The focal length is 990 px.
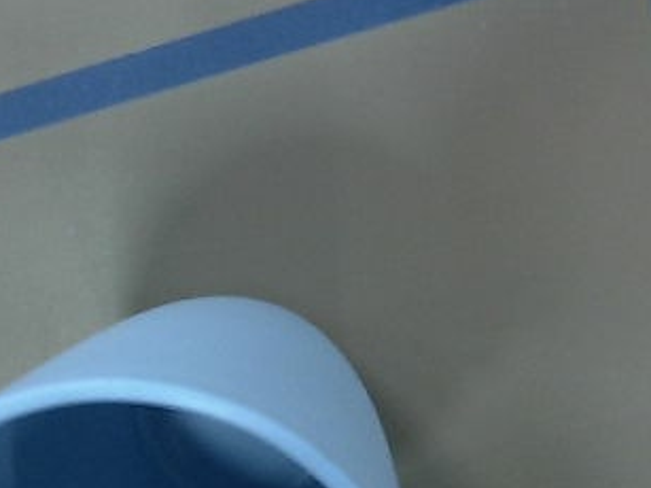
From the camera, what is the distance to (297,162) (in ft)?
0.734

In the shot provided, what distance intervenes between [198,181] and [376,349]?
56 millimetres

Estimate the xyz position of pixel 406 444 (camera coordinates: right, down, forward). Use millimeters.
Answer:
(19, 47, 231)

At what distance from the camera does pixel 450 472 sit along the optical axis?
232 millimetres

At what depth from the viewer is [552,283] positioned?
0.225 meters

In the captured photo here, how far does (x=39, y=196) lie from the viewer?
22.7 centimetres

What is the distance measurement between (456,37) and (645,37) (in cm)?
4.0

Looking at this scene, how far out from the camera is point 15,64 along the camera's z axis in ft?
0.733

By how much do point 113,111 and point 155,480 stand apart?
8.3 cm

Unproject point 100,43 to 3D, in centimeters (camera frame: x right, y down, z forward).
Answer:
(-4.9, -4.3, 22.2)

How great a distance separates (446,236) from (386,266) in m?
0.015

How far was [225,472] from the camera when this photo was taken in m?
0.228

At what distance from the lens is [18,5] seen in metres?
0.222

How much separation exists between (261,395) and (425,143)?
0.100 metres

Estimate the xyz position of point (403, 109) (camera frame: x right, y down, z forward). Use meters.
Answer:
(0.017, -0.029, 0.222)

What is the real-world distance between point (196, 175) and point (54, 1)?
1.88 inches

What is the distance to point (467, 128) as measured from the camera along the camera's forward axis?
22.1 centimetres

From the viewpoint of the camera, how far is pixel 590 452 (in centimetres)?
23.0
